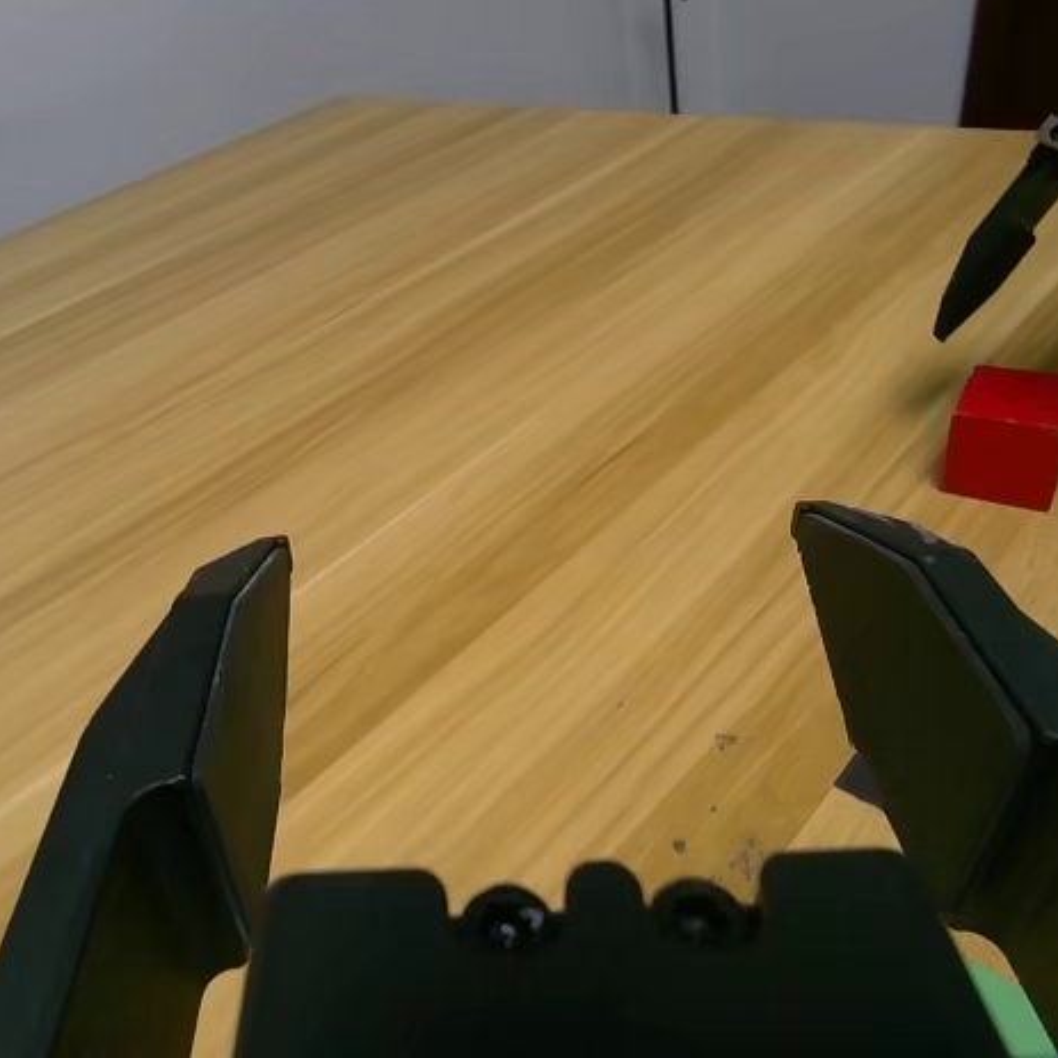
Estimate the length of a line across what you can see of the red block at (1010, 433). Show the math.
Actual size ≈ 5.5 cm
Edges: (997, 502), (1023, 370)
Apparent size = √((1023 − 997)² + (502 − 370)²) = 135 px
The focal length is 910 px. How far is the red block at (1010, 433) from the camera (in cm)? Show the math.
Distance from the camera = focal length × actual size ÷ apparent size = 910 × 5.5 ÷ 135 = 37.1 cm
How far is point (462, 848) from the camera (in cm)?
29.0
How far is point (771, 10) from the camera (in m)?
1.279
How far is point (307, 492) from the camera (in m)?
0.467
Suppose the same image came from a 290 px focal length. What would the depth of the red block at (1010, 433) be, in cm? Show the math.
Distance from the camera = focal length × actual size ÷ apparent size = 290 × 5.5 ÷ 135 = 11.8 cm
